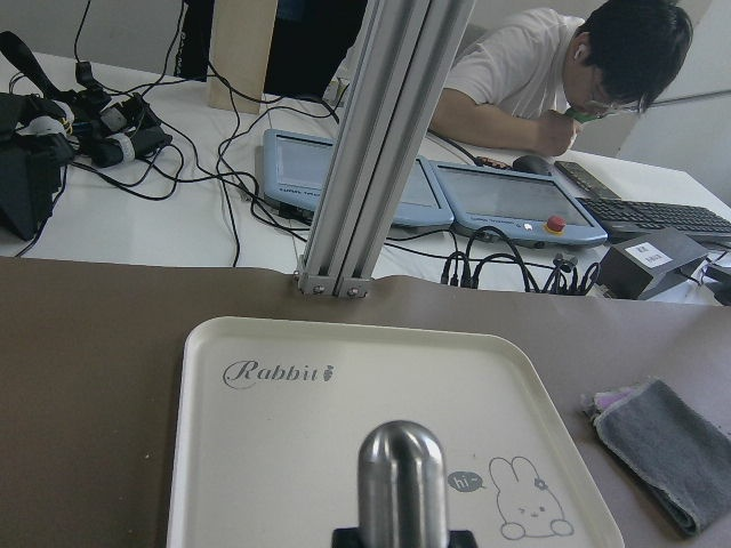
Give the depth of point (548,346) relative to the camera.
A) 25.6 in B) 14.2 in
A)
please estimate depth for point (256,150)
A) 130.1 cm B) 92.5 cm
B)
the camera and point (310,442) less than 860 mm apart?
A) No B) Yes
B)
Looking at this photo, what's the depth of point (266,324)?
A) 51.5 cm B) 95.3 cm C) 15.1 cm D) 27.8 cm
A)
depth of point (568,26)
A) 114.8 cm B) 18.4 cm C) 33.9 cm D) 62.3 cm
A)
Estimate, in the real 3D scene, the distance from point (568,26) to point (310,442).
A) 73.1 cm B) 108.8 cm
B)
